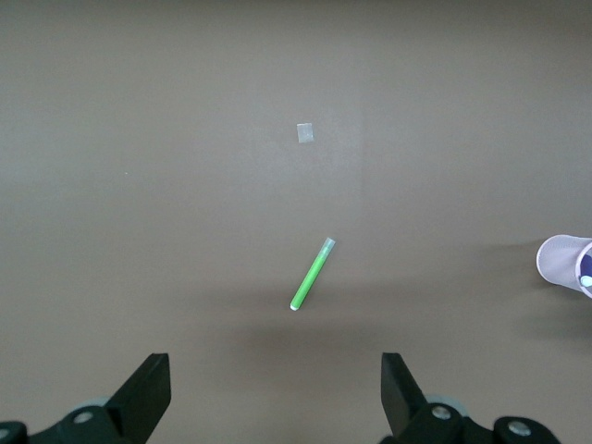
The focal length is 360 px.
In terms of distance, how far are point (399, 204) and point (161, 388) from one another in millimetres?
494

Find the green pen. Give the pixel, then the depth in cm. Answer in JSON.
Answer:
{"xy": [312, 274], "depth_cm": 57.9}

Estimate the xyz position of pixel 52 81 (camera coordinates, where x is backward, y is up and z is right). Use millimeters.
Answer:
(-582, 236, -404)

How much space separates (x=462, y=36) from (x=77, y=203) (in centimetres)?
67.8

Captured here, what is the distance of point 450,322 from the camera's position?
1.917 feet

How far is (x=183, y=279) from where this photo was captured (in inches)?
23.44

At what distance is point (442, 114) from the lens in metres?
0.564

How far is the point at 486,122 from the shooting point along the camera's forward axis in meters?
0.563

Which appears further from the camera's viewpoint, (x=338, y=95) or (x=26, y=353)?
(x=26, y=353)

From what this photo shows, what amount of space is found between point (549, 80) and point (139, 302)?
752mm

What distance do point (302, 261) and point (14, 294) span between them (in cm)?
49.7

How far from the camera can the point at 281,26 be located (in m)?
0.564

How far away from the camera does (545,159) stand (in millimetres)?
564

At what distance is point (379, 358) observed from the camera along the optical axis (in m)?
0.592

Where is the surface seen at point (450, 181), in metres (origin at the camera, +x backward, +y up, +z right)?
(-0.571, 0.071, 0.241)

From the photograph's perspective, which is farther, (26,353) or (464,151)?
(26,353)

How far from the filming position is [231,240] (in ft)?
1.931
